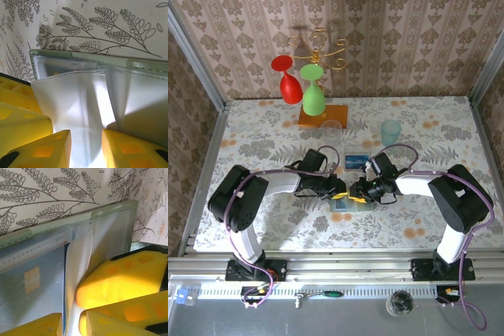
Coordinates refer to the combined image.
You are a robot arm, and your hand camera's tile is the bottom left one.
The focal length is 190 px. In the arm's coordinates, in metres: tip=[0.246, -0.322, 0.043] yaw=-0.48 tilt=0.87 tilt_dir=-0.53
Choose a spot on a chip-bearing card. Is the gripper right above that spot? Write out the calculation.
Chip-bearing card: pixel (17, 290)
Spot straight below the gripper: (52, 307)
Error right in the image ~ -0.018 m
Error up in the image ~ 0.023 m
Image right, in the arm's axes = (cos(yaw), sin(yaw)) = (cos(-0.48), sin(-0.48)) = (0.887, -0.462)
Image up, in the arm's axes = (-sin(yaw), cos(yaw)) = (0.462, 0.887)
Move = error right * image right + error up * image up = -0.018 * (0.887, -0.462) + 0.023 * (0.462, 0.887) = (-0.005, 0.029) m
New position = tip + move = (0.246, -0.322) + (-0.005, 0.029) = (0.241, -0.293) m
Length of the move = sqrt((-0.005)**2 + 0.029**2) = 0.029 m
Lined up (within 0.02 m)? 0.029 >= 0.02, so no
